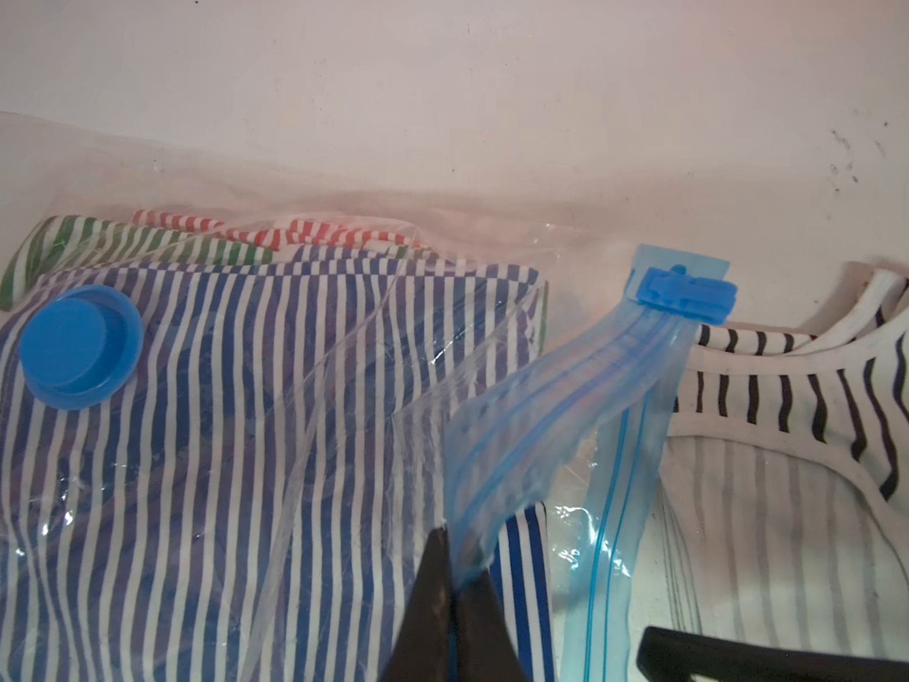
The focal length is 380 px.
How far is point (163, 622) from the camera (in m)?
0.164
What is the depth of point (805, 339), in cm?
22.7
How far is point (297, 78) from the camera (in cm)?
27.3
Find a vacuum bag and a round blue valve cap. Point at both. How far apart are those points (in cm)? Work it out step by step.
Vacuum bag: at (74, 172), depth ≈ 25.1 cm
Round blue valve cap: at (81, 346), depth ≈ 16.0 cm
Gap in the image plane ≈ 13.9 cm
Depth gap = 25.1 − 16.0 = 9.1 cm
Total distance = √(gap in the image plane² + depth gap²) = √(13.9² + 9.1²) = 16.6 cm
